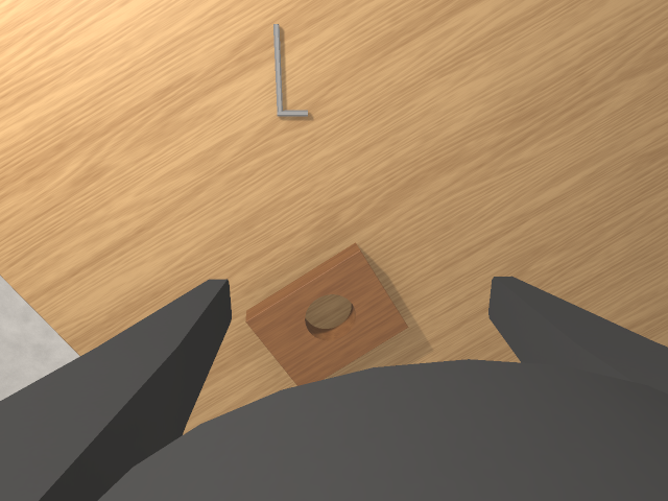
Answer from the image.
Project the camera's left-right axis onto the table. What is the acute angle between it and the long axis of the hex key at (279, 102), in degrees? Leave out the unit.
90

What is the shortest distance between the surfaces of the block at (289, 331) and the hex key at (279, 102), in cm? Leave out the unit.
11

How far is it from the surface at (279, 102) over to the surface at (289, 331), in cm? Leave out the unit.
18

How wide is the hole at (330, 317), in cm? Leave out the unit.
4

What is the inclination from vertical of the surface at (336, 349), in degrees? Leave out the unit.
90

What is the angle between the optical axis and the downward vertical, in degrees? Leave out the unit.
21

